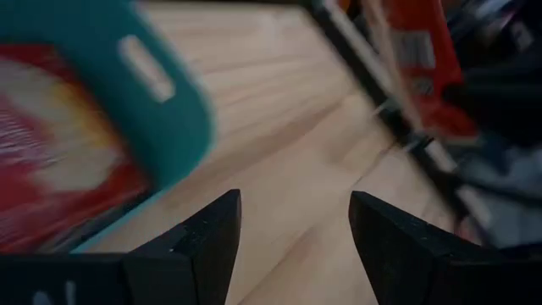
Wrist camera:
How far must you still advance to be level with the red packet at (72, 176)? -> 2.9 inches
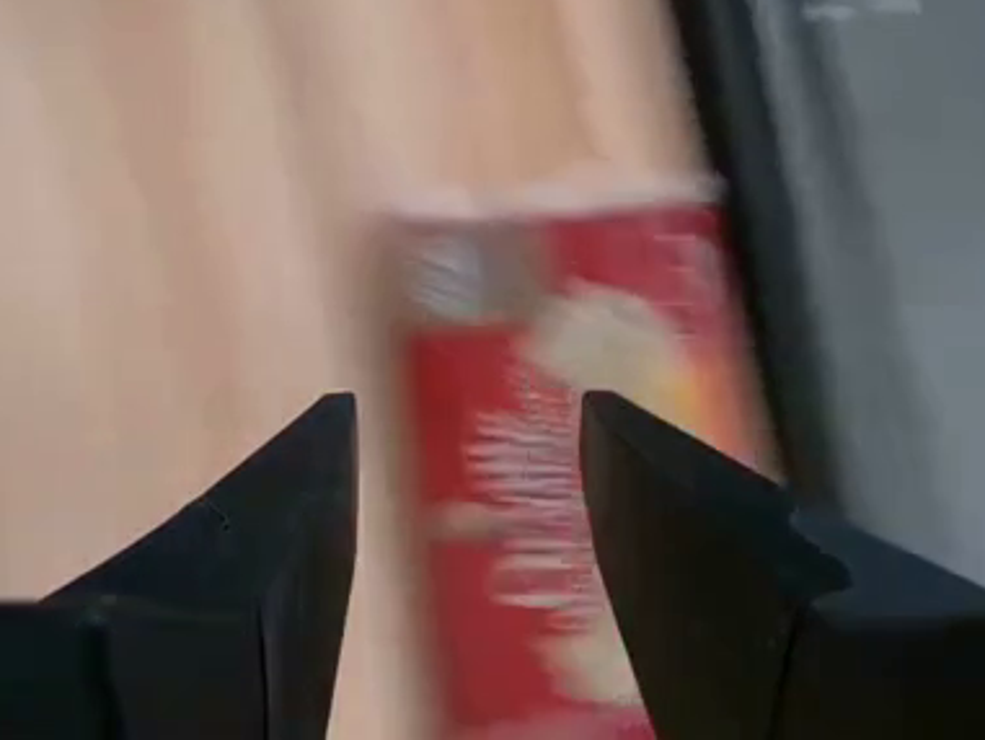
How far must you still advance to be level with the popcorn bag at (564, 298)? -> 4.7 inches
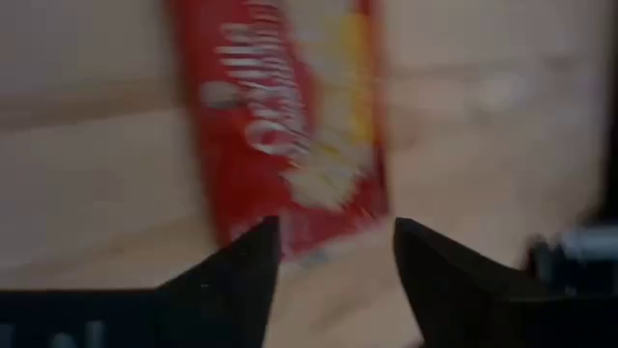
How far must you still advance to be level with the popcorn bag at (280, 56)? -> 3.4 inches
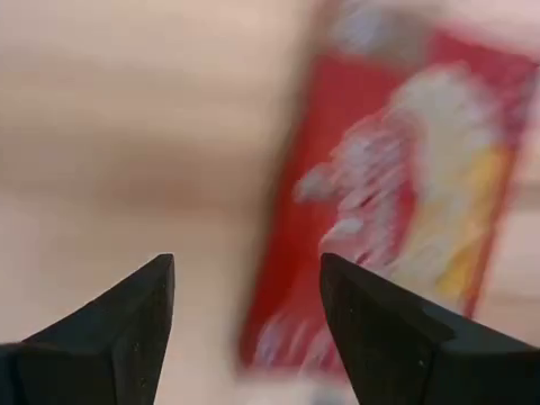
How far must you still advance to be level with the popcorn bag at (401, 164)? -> 2.3 inches
